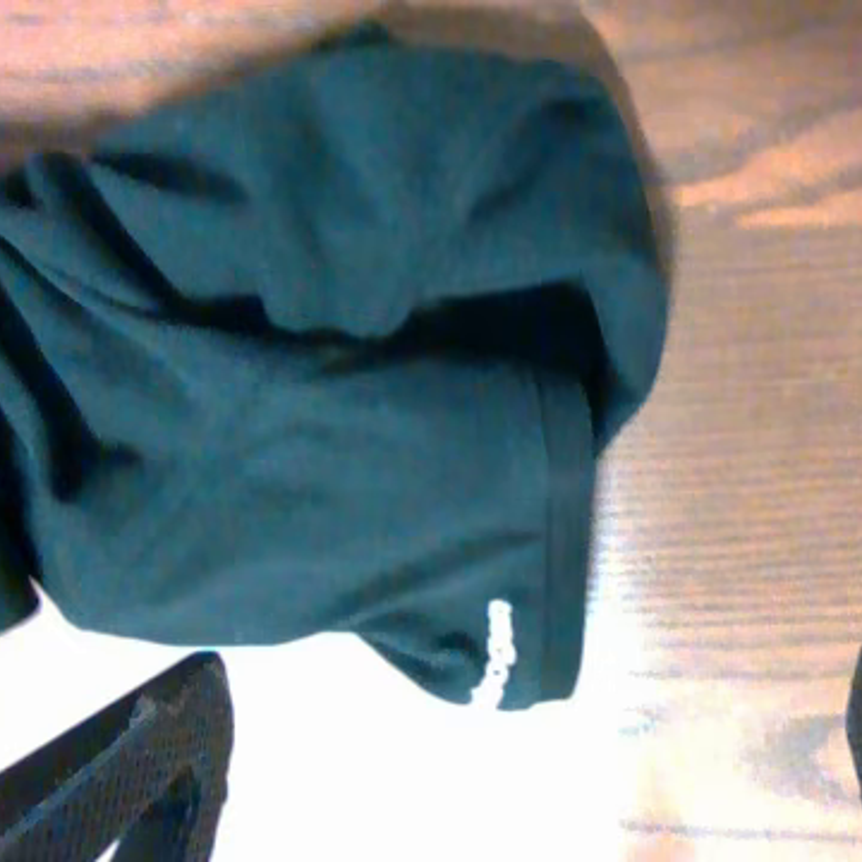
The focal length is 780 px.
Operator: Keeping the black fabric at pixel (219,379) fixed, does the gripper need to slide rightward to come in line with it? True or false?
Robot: False.
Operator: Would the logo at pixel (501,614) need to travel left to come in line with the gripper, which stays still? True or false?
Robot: False.
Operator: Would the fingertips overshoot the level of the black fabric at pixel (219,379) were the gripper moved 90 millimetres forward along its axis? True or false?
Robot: False.
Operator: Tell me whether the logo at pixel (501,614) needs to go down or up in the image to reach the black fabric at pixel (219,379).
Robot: up
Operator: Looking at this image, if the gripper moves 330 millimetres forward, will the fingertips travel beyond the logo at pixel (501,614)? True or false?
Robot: True.
